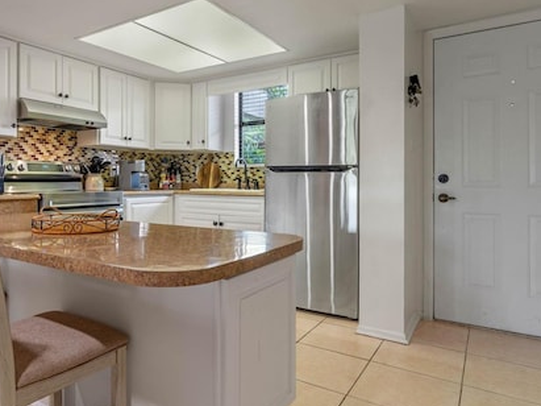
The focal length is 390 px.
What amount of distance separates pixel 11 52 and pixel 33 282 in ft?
7.15

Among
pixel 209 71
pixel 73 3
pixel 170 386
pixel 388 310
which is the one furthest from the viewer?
pixel 209 71

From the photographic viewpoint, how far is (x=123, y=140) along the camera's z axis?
372cm

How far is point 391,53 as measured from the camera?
261cm

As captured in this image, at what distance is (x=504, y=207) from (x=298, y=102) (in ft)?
5.20

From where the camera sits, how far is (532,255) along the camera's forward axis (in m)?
2.88

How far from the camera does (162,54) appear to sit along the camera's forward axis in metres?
3.36

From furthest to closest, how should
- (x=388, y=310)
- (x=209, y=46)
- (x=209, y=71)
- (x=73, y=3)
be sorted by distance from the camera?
(x=209, y=71) > (x=209, y=46) > (x=388, y=310) > (x=73, y=3)

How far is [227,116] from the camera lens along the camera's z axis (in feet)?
14.1

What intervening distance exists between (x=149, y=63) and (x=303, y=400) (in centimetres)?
303

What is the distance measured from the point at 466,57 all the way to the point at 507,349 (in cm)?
195

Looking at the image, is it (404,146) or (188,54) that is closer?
(404,146)

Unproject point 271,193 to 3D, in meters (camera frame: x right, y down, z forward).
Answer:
(-0.01, -0.08, 3.20)

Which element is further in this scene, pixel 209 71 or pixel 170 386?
pixel 209 71

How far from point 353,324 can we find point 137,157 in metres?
2.88

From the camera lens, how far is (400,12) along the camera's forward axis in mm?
2561

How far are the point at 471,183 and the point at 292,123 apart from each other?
1.33 metres

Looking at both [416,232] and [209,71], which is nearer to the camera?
[416,232]

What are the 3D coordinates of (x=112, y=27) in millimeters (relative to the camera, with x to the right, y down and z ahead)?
(-1133, -1260, 2614)

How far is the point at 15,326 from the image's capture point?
47.3 inches

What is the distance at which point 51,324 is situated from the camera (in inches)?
48.6

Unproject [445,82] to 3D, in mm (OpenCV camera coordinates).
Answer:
(1243, -881, 3042)

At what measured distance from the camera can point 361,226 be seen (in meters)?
2.80
